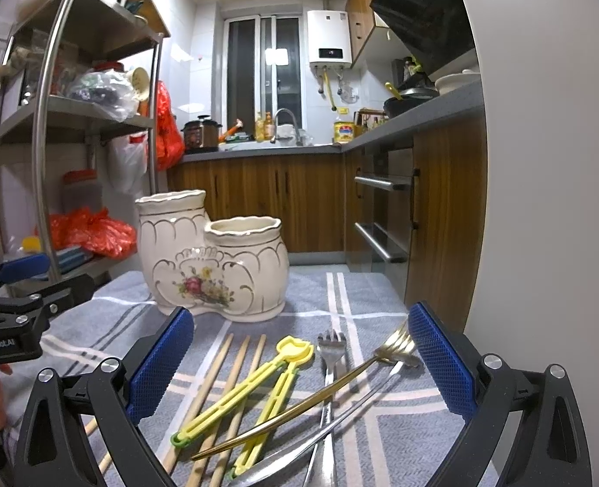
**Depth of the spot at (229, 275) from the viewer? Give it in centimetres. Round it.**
24 centimetres

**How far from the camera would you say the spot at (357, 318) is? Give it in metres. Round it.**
0.27 metres

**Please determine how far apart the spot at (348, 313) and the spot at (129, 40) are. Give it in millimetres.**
1189 millimetres

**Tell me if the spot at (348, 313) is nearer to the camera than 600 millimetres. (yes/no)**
yes

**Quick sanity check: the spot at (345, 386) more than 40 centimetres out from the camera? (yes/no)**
no

